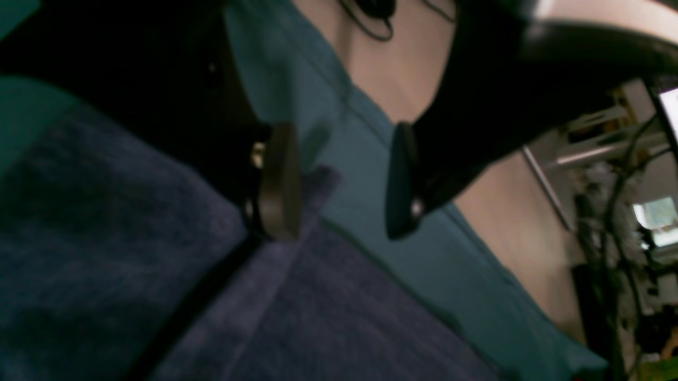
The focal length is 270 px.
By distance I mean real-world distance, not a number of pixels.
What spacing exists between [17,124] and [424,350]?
231 millimetres

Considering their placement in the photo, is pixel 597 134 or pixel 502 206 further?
pixel 597 134

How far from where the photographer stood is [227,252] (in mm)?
124

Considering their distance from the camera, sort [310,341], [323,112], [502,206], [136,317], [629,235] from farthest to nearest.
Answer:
[629,235], [502,206], [323,112], [310,341], [136,317]

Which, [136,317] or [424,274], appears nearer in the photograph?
[136,317]

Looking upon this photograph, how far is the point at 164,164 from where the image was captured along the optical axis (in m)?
0.119

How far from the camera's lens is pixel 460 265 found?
0.259 m

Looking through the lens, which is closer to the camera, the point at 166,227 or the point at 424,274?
the point at 166,227

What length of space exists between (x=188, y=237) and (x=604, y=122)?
44.39 inches

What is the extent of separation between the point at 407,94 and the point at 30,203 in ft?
0.975

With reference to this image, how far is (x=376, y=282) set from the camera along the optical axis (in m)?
0.178

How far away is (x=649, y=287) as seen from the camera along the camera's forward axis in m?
0.691

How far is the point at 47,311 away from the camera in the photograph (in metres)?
0.085

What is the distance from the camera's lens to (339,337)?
14.8 cm

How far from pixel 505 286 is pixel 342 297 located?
22.8cm

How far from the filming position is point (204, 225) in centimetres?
12.1

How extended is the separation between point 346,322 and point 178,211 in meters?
0.103

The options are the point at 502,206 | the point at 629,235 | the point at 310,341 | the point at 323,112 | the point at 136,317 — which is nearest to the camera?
the point at 136,317

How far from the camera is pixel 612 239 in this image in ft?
1.562

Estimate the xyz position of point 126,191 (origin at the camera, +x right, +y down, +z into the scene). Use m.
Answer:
(-0.080, 0.001, 0.108)

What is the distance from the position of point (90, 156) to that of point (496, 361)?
31.7cm

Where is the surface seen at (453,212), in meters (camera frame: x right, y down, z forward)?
(0.118, 0.024, 0.280)

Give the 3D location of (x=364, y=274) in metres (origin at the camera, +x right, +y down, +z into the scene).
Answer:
(0.017, 0.055, 0.174)
